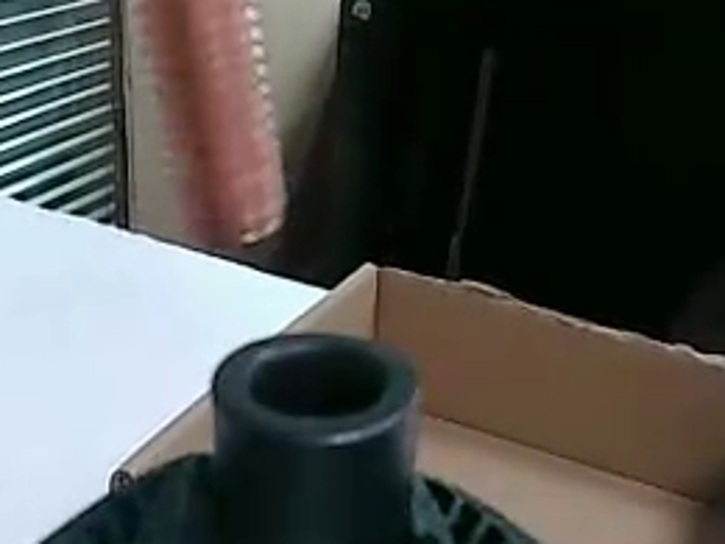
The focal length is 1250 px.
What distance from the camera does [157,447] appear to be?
14.03 inches

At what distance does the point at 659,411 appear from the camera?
43.9 centimetres

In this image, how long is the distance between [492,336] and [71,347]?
0.162 m

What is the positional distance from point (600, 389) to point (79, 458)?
0.183 meters

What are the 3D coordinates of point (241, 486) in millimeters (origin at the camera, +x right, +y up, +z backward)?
(-12, -22, -126)

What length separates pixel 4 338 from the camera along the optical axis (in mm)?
482

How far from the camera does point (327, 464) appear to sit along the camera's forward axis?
0.398 ft

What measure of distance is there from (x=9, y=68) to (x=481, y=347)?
966 millimetres

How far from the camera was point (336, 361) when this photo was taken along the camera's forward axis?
0.447 ft

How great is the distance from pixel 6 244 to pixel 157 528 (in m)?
0.466

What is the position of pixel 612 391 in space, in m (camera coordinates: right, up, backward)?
(0.088, -0.042, -0.443)

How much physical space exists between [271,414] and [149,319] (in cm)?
40.0

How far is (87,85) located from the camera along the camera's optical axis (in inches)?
54.41

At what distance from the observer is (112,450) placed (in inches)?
16.75

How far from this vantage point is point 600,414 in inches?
17.64

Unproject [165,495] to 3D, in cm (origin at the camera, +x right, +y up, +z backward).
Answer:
(-2.0, -2.3, -12.6)

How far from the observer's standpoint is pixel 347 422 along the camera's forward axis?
122 millimetres
